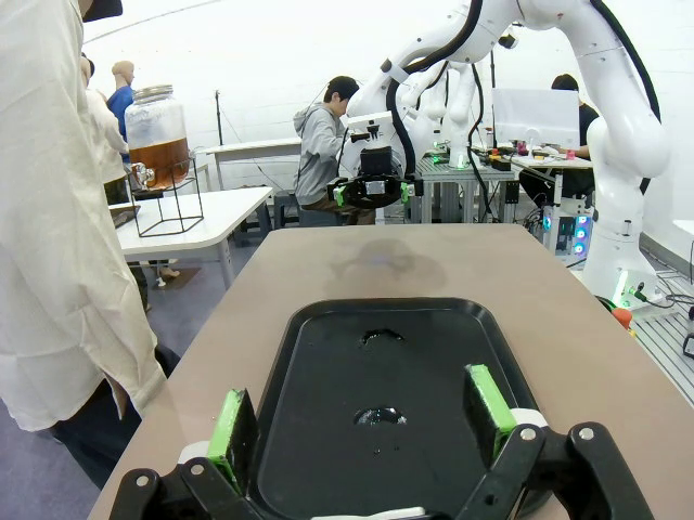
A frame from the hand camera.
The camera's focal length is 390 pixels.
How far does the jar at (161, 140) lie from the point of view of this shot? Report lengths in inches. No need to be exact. roughly 32 inches
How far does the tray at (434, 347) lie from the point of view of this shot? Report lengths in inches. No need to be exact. roughly 18 inches
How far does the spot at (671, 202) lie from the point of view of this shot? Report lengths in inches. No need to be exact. roughly 96 inches
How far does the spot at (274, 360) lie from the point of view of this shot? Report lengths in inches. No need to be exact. roughly 17 inches
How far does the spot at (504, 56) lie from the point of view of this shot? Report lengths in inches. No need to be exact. roughly 142 inches
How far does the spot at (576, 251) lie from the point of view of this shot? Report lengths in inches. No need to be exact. roughly 104 inches
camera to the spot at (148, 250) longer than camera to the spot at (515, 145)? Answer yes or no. no
